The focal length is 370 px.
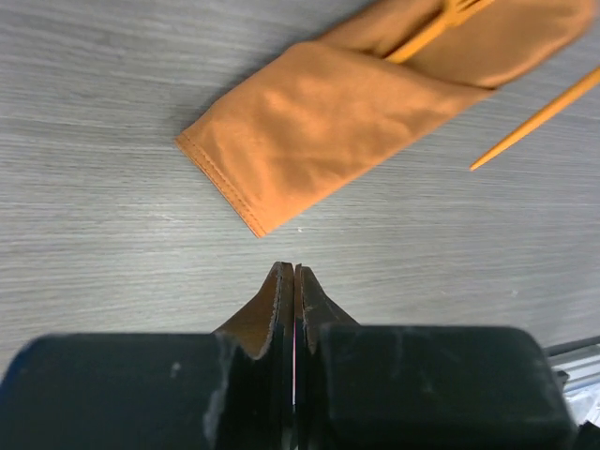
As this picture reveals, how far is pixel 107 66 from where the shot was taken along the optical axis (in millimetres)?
177

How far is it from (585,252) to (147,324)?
0.47 metres

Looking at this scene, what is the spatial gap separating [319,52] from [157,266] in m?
0.16

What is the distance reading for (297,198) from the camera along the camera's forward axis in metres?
0.23

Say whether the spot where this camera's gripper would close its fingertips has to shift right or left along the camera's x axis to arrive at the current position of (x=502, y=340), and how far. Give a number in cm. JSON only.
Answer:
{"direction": "right", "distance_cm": 2.2}

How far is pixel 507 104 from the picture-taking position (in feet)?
0.94

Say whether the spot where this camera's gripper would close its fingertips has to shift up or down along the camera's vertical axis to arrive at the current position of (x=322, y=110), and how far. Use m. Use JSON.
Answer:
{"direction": "up", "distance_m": 0.084}

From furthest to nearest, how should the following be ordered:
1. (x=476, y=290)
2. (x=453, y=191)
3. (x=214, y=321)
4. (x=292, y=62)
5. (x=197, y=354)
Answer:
(x=476, y=290), (x=453, y=191), (x=214, y=321), (x=292, y=62), (x=197, y=354)

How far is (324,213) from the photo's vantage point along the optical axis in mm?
261

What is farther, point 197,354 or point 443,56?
point 443,56

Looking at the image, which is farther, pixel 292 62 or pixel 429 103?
pixel 429 103

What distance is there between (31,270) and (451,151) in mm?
290

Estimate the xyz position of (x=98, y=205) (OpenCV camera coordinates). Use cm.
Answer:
(-11.1, -1.2, 20.1)

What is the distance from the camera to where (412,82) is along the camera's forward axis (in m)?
0.22

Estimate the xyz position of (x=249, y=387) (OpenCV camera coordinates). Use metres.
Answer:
(-0.006, 0.020, 0.046)

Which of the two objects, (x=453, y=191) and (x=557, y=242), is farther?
(x=557, y=242)

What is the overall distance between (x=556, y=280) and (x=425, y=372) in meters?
0.49

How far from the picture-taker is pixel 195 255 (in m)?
0.24

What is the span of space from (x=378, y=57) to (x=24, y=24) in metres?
0.17

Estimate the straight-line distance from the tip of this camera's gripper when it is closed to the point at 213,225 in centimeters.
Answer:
10.0

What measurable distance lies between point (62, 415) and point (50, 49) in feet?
0.63

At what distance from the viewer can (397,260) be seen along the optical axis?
12.16 inches

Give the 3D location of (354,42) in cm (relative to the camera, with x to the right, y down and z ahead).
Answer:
(3.0, -10.3, 20.5)

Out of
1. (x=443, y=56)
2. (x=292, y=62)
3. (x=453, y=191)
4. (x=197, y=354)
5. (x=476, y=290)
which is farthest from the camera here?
(x=476, y=290)

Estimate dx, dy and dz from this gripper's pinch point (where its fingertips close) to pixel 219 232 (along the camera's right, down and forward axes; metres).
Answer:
(-0.049, -0.015, 0.087)

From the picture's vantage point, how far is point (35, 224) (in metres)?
0.19

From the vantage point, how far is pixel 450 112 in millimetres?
242
